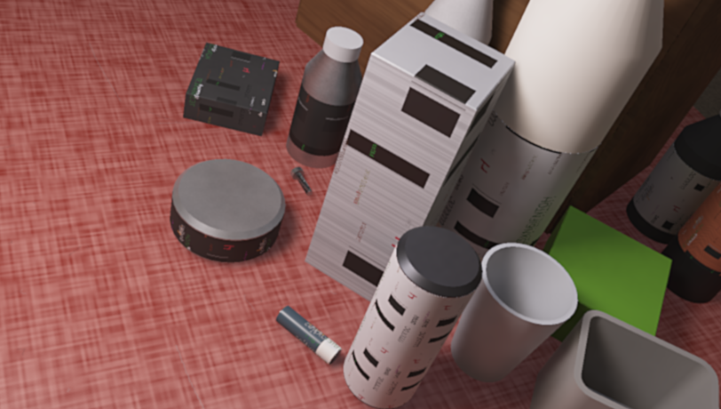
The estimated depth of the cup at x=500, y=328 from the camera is 473 mm.
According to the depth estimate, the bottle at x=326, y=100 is 588 mm from the camera.
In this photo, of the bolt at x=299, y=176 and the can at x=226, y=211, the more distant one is the bolt.
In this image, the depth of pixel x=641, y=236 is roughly 695 mm.
